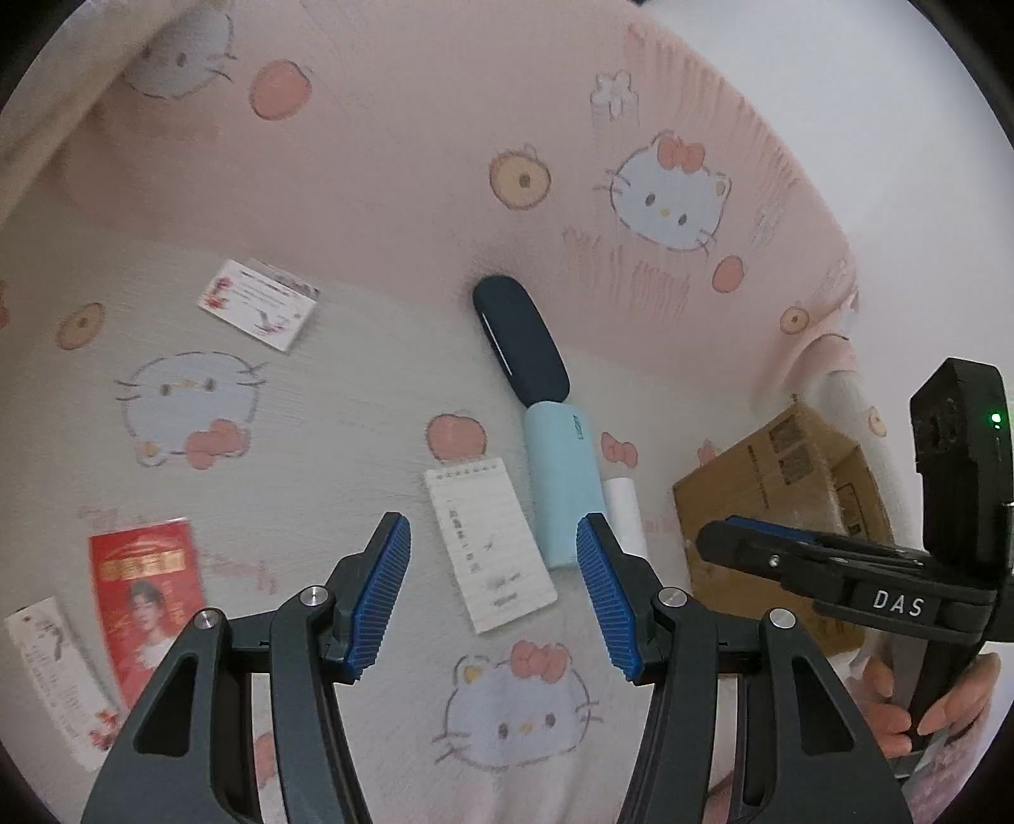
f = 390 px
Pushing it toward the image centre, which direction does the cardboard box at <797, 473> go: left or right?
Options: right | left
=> left
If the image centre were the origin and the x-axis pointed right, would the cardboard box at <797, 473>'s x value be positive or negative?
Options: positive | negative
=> positive
